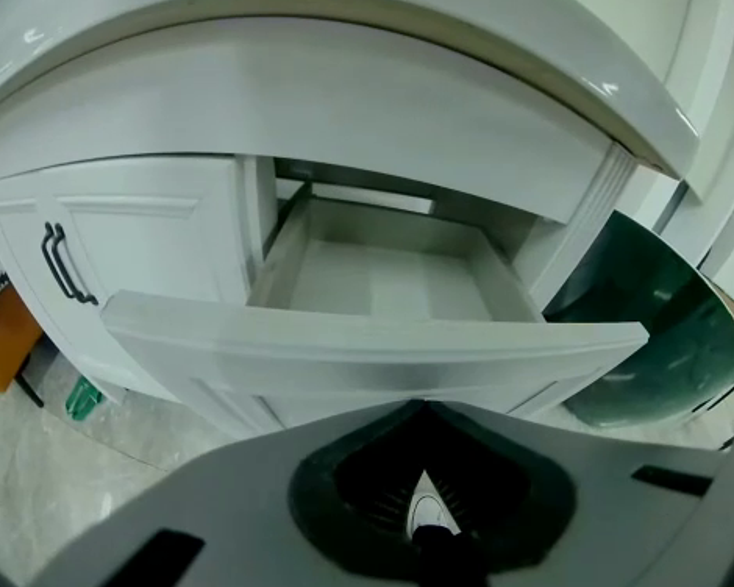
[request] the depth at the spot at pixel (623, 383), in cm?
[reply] Depth: 40.6 centimetres.
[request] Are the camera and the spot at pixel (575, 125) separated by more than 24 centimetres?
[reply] No.
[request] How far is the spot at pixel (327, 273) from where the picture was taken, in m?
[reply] The depth is 0.240 metres.
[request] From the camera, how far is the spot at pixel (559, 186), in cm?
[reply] About 13.4 centimetres from the camera.
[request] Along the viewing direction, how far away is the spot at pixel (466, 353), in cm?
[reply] About 9.2 centimetres.
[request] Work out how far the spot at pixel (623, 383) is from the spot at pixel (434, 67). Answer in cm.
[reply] Somewhere around 85.1 centimetres.
